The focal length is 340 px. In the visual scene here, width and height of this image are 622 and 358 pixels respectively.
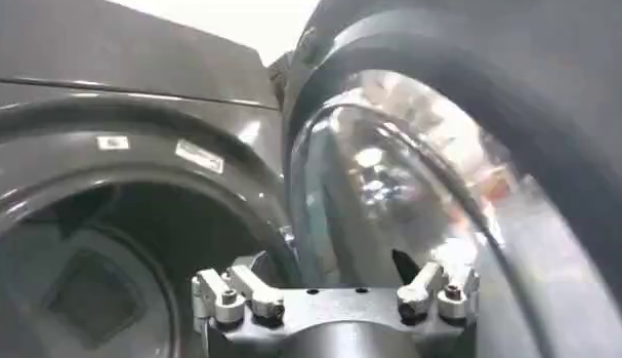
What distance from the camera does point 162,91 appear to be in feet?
1.576

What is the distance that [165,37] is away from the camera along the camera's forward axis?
1.707ft

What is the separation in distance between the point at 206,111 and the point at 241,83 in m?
0.116

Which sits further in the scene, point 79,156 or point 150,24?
point 150,24

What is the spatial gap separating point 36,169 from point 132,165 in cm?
9.2

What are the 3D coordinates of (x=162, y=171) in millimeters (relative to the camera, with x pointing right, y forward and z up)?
(-186, 426, 9)

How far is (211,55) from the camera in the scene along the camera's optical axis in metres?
0.584

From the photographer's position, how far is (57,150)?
1.140 feet

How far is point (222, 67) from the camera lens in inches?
23.38

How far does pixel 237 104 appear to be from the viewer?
585mm

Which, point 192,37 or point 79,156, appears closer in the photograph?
point 79,156

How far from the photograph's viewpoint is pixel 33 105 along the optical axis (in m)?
0.351

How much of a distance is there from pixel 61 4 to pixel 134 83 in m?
0.114

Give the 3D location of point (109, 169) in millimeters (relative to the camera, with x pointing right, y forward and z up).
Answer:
(-225, 380, 10)

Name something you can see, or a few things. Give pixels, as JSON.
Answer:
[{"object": "drum", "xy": [92, 286]}]

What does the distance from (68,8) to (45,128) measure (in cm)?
17.2

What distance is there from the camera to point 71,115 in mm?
372
